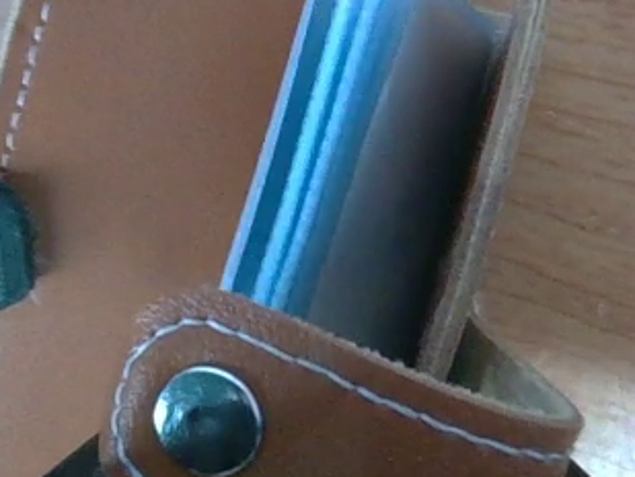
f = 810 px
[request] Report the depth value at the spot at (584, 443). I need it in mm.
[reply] Roughly 144 mm from the viewpoint.
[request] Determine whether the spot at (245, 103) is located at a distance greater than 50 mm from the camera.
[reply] yep
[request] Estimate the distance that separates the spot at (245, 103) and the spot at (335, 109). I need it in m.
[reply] Close to 0.029 m.
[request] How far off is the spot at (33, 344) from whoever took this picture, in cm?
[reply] Approximately 11.8 cm.
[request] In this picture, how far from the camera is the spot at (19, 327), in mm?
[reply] 117 mm, roughly.
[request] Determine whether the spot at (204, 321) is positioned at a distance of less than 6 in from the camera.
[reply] yep
